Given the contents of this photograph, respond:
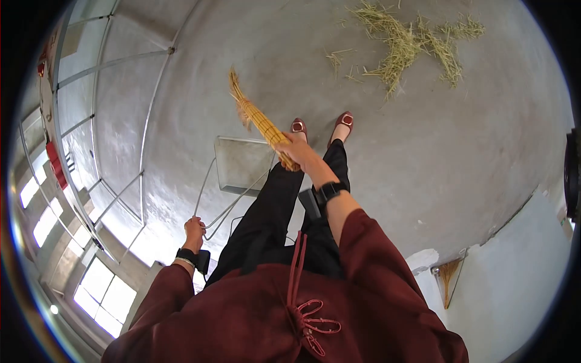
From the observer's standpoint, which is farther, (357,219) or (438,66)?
(438,66)

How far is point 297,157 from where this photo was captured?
43.9cm

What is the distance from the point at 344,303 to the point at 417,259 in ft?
6.803

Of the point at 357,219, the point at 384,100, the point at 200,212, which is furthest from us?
the point at 200,212

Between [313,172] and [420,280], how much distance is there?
7.724 feet

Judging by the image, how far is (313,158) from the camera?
41.6cm

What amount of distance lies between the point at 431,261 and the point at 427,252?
0.994 ft

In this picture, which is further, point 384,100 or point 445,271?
point 445,271

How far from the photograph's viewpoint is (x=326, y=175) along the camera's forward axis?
39.7cm

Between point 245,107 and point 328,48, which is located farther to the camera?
point 328,48

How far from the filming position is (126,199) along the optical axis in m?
1.703

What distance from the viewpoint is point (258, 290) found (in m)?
0.195

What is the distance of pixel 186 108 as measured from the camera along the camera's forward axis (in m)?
0.978

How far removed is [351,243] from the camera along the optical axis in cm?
30.3

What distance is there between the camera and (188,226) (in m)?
0.504

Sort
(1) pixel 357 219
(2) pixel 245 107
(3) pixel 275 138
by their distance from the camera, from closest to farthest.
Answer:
1. (1) pixel 357 219
2. (3) pixel 275 138
3. (2) pixel 245 107

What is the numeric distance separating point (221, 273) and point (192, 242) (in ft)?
0.473

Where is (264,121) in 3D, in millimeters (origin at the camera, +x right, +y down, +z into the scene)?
(-98, -166, 544)

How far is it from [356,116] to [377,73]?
10.14 inches

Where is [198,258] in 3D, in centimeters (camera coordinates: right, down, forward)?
(-27.0, 22.7, 42.5)

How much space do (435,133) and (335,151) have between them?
66.0 centimetres

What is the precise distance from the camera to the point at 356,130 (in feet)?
3.009

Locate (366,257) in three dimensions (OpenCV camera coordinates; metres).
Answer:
(0.115, 0.135, 0.270)
